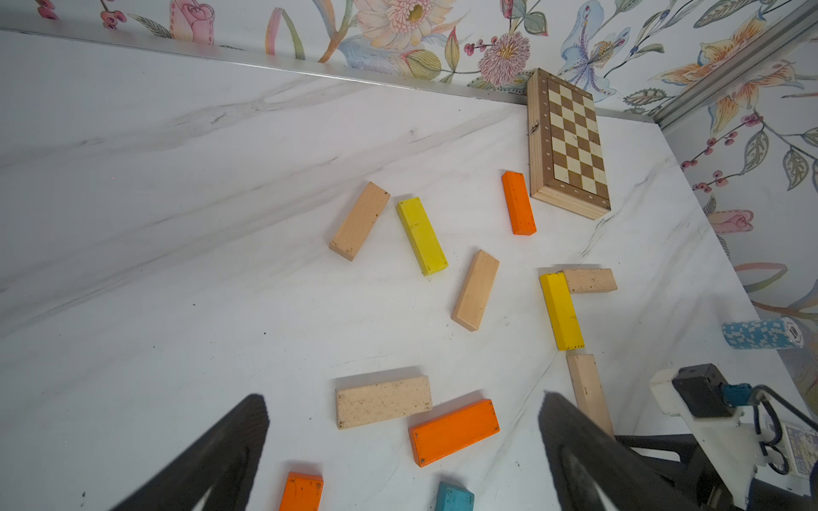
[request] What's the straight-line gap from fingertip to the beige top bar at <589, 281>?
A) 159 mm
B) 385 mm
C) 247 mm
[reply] B
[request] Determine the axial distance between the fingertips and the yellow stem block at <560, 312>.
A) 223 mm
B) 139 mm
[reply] A
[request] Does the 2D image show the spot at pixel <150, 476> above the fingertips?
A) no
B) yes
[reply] A
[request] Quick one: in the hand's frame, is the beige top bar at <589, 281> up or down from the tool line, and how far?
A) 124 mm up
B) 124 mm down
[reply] B
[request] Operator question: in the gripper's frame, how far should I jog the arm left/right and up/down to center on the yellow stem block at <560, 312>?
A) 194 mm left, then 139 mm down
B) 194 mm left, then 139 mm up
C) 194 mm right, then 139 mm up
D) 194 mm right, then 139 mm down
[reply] D
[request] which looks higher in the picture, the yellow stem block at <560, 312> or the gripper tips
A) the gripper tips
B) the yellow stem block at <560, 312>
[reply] B
